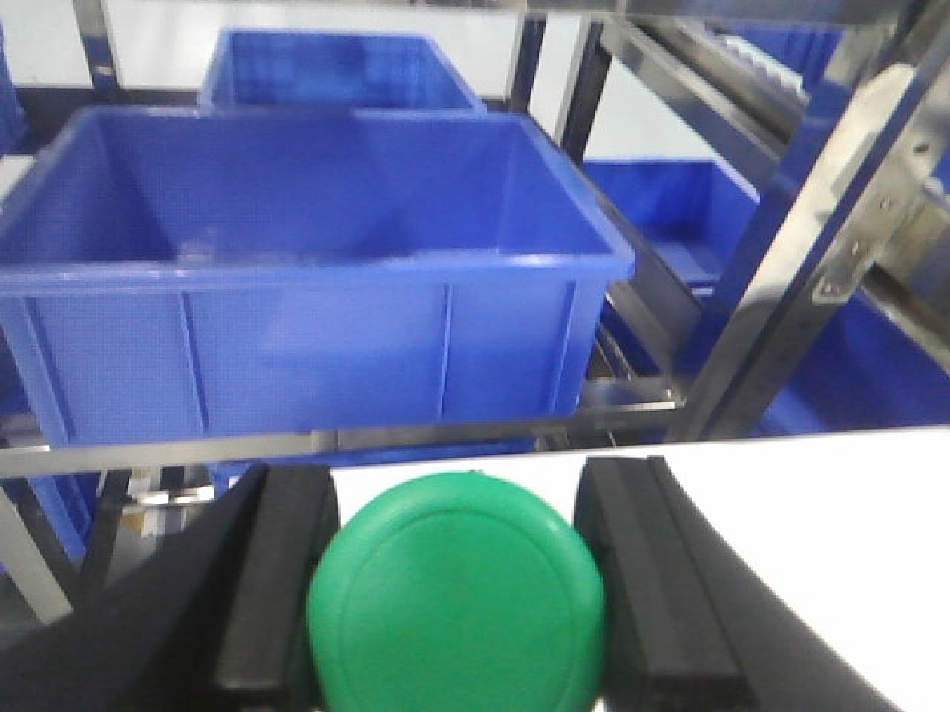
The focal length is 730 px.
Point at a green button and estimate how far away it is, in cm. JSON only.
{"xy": [457, 595], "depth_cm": 9.3}
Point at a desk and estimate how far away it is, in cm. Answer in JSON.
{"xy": [831, 506], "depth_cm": 57.6}
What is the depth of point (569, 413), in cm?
66.2
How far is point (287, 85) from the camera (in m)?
1.177
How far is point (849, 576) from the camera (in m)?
0.534
